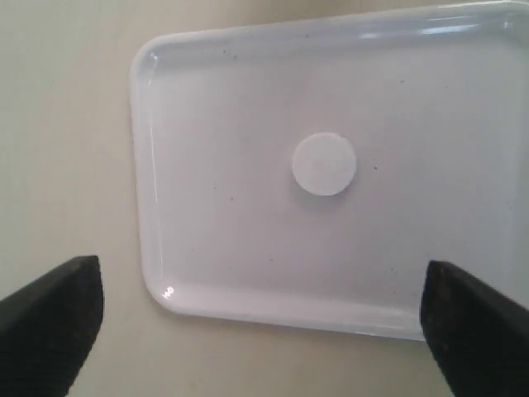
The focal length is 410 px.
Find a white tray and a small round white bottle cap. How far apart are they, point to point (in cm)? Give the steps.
White tray: pixel (423, 87), depth ≈ 24.2 cm
Small round white bottle cap: pixel (324, 159), depth ≈ 25.9 cm
Offset in the image plane ≈ 6.9 cm
Depth offset = 25.9 - 24.2 = 1.7 cm
Total distance = √(offset in the image plane² + depth offset²) = √(6.9² + 1.7²) = 7.1 cm
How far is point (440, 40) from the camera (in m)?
0.23
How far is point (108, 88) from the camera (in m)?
0.30
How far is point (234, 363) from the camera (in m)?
0.30
